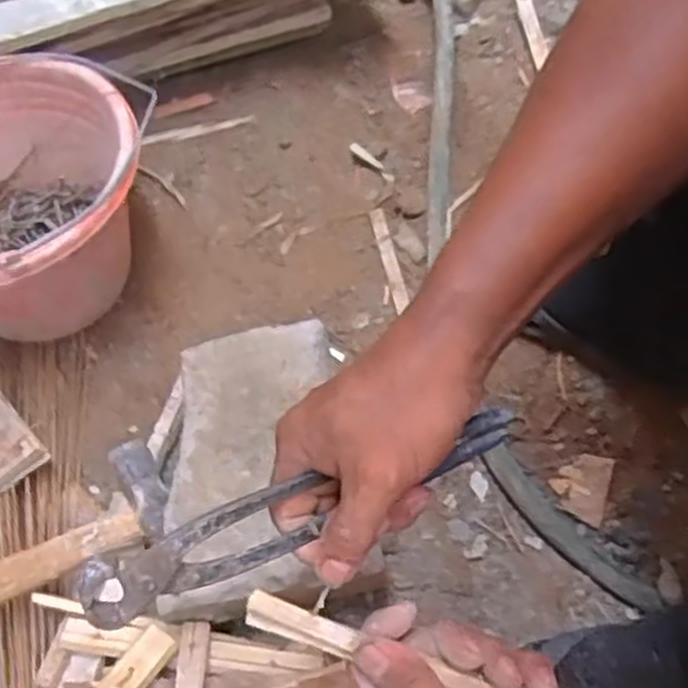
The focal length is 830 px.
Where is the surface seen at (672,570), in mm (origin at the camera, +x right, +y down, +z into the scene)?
(266, 186, 677)

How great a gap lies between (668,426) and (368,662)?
0.480 meters

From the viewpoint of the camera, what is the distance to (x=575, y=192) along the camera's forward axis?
1.216 feet

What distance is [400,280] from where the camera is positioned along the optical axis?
0.837 m

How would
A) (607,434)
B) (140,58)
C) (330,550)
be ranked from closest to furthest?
(330,550) → (607,434) → (140,58)

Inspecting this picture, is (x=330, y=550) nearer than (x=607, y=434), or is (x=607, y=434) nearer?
(x=330, y=550)

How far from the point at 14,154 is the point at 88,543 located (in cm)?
40.2

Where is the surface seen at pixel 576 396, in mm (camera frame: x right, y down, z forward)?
(214, 52, 777)

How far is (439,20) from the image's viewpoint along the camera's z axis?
1018 millimetres

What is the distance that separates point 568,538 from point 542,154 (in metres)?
0.430

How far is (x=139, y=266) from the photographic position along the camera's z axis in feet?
2.745

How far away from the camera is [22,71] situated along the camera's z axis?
751 millimetres

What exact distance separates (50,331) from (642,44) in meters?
0.567

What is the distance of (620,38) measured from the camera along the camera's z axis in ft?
1.182

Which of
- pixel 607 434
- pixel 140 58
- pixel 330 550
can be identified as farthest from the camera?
pixel 140 58

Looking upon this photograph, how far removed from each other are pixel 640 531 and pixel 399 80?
594 mm

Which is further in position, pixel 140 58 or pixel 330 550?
pixel 140 58

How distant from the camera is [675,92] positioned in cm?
36.3

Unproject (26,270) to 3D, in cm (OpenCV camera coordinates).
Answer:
(-24.5, -5.5, 62.7)

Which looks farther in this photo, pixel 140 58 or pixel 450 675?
pixel 140 58

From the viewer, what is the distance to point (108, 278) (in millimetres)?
730

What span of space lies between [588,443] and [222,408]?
34.0 cm

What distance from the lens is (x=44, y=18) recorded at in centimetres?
76.0
